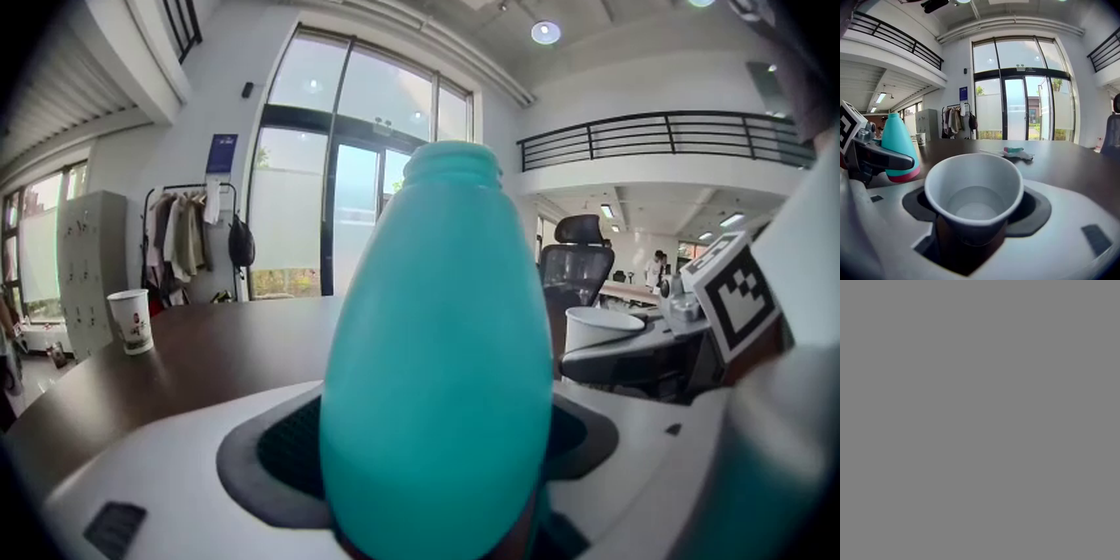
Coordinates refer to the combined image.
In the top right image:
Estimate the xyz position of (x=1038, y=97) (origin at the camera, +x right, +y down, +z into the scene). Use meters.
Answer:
(1.941, -1.371, 2.206)

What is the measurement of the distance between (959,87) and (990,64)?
4.471 ft

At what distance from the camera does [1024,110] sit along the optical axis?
2.317m

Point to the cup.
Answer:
(974, 191)

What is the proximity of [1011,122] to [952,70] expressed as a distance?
285.7 centimetres

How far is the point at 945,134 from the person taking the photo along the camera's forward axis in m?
2.607

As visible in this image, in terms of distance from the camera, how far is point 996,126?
268.6cm

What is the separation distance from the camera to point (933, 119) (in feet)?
9.156

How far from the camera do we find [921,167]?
222 millimetres

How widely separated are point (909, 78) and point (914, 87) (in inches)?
30.56

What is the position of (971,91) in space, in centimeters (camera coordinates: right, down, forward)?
(-25.4, -155.7, 236.7)

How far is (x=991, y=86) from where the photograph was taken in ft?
7.998

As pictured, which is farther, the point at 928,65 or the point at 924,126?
the point at 924,126

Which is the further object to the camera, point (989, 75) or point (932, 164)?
point (989, 75)

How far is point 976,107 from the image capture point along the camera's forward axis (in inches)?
107.66

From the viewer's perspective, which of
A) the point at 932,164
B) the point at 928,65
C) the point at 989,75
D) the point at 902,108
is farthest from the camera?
the point at 902,108

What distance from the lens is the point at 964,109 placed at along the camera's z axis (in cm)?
233.0

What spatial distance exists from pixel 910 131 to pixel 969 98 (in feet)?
14.647
